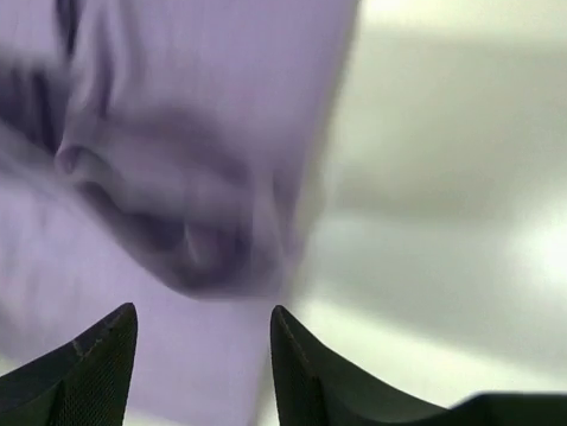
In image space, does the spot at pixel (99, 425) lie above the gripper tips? no
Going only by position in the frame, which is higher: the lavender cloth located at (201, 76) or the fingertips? the lavender cloth located at (201, 76)
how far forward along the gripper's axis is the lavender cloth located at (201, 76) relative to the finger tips 0.063m
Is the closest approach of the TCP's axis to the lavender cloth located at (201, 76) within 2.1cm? no
